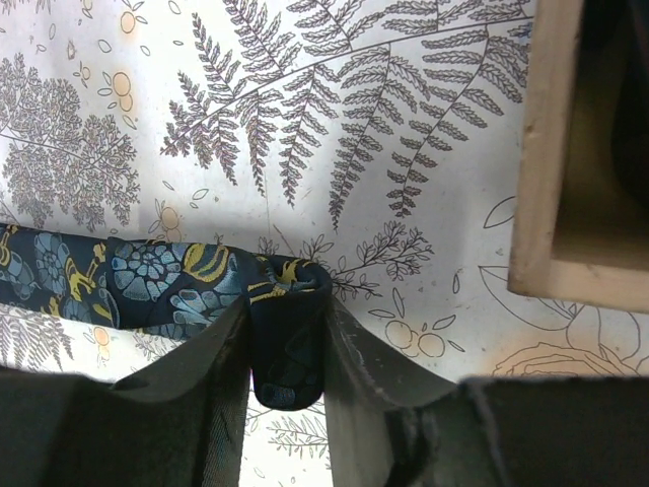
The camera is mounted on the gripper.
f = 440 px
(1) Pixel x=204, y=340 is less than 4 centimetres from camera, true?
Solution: Nope.
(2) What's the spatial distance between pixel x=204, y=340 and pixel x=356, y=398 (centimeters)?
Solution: Around 4.4 centimetres.
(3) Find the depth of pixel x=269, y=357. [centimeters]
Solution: It's about 12.4 centimetres away.
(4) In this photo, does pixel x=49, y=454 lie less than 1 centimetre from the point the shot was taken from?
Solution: Nope.
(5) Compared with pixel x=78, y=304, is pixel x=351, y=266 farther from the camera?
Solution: Nope.
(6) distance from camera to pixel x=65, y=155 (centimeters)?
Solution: Close to 20.8 centimetres.
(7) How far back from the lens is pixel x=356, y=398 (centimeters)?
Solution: I'd say 6.8 centimetres.
